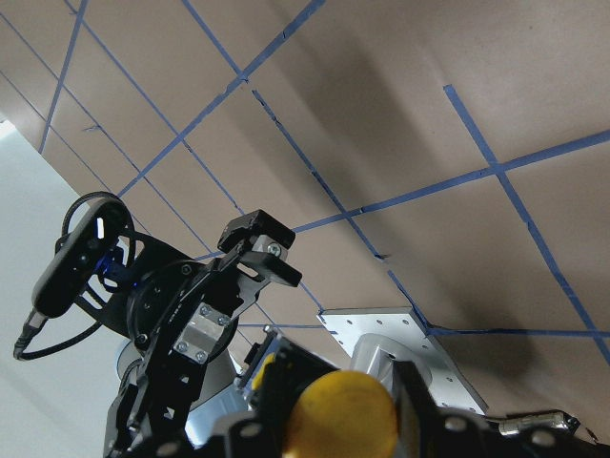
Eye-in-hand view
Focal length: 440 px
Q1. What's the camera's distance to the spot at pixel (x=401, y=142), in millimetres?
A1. 506 mm.

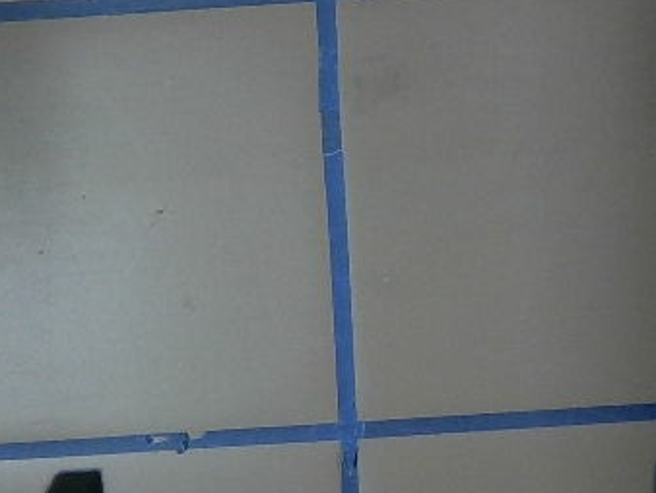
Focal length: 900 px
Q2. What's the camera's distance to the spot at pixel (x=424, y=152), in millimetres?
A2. 475 mm.

